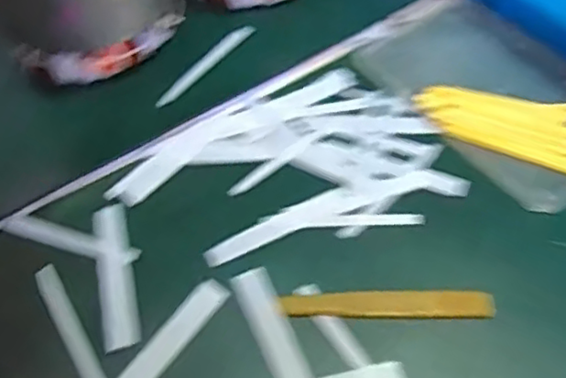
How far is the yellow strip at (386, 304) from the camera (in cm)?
38.6
